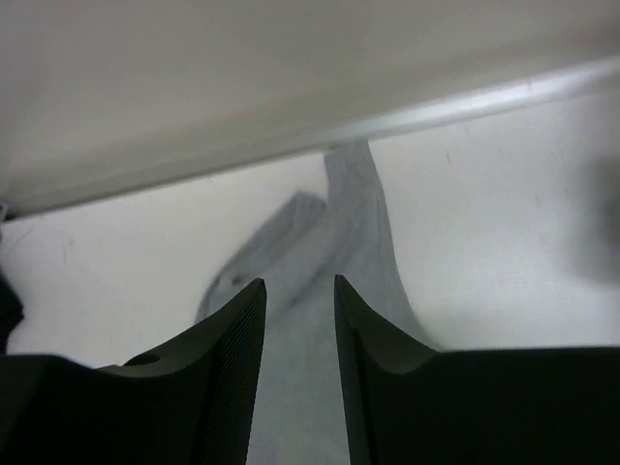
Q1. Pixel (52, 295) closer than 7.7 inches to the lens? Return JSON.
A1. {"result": false}

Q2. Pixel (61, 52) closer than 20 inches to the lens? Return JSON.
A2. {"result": true}

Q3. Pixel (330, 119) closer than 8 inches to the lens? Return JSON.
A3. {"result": false}

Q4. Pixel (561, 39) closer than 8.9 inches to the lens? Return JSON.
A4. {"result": false}

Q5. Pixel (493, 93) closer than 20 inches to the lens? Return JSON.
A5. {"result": true}

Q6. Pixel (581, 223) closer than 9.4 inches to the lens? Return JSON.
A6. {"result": false}

